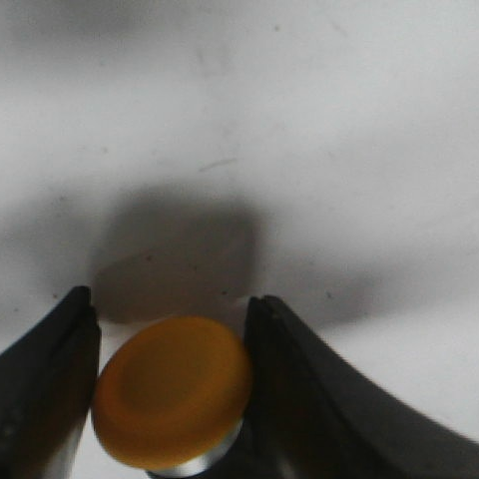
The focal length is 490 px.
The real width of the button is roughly 0.04 metres.
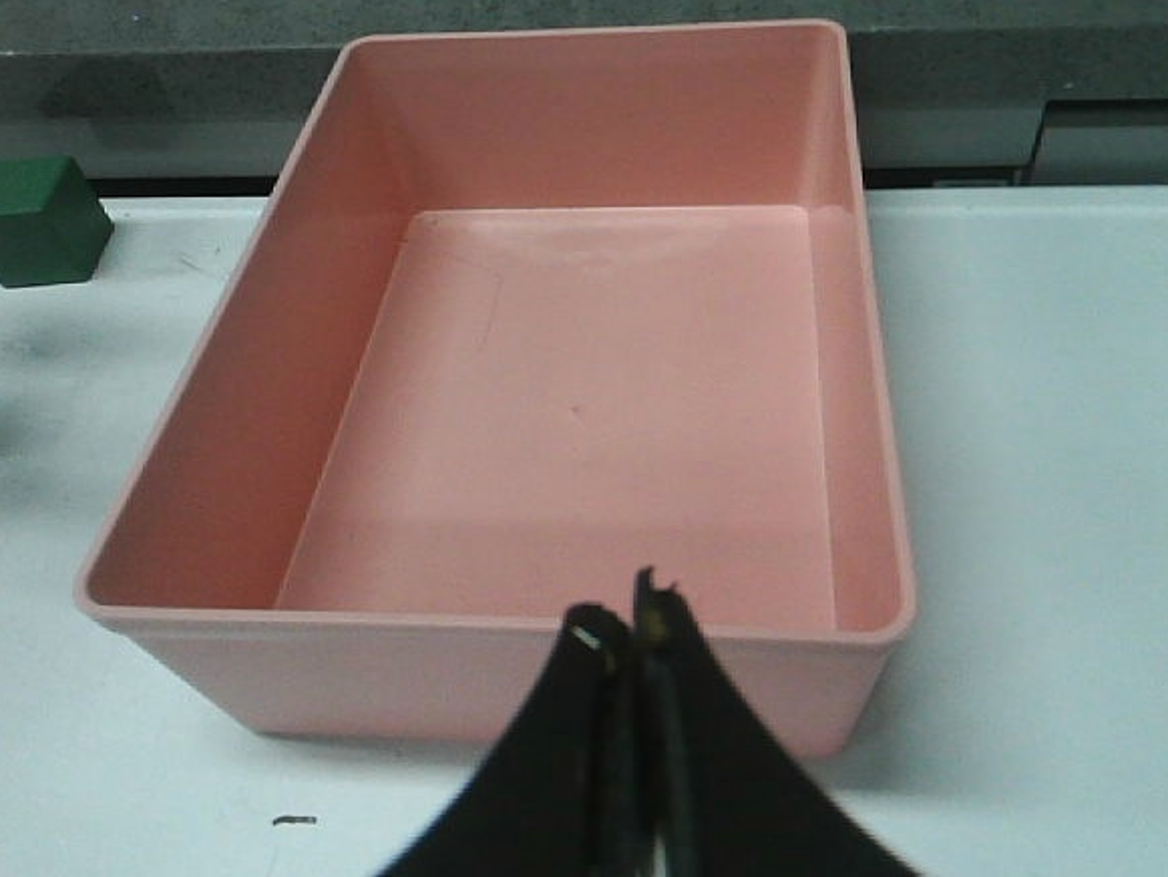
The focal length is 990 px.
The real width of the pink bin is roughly 0.23 metres.
